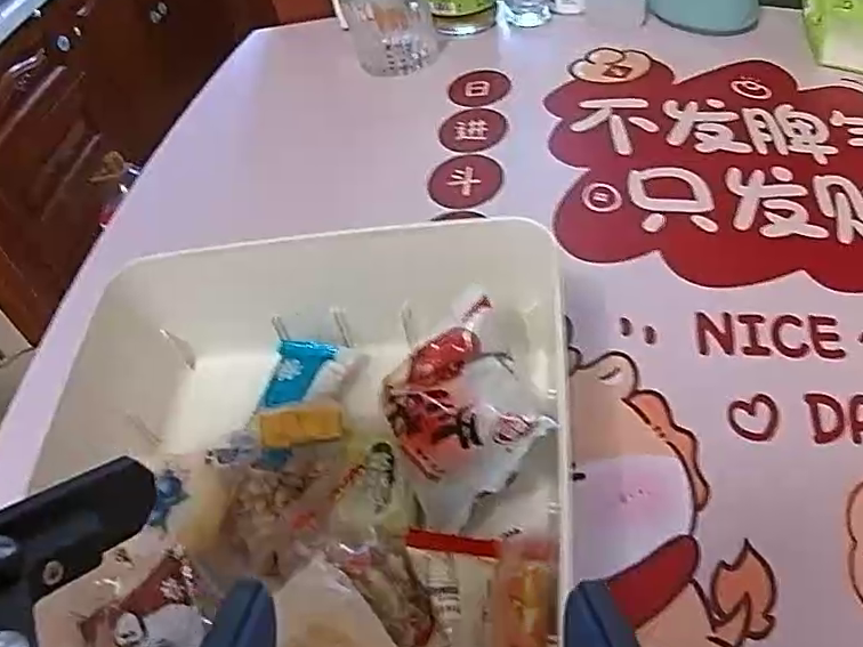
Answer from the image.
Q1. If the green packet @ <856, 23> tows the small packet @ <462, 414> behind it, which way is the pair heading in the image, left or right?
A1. Right.

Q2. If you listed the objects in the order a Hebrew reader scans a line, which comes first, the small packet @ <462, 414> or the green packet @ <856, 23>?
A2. The green packet.

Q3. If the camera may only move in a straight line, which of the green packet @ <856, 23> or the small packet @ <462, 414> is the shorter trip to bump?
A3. The small packet.

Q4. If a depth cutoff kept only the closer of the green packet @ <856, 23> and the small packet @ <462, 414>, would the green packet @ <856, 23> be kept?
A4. No.

